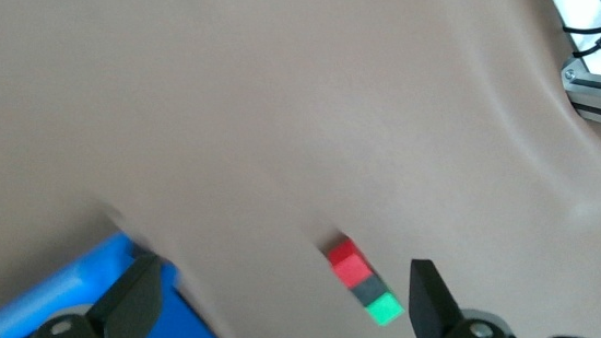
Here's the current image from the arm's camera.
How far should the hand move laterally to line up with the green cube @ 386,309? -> Right 3.9 in
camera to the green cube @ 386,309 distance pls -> 20.4 in
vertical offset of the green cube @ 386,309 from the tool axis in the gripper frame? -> Down 7.6 in
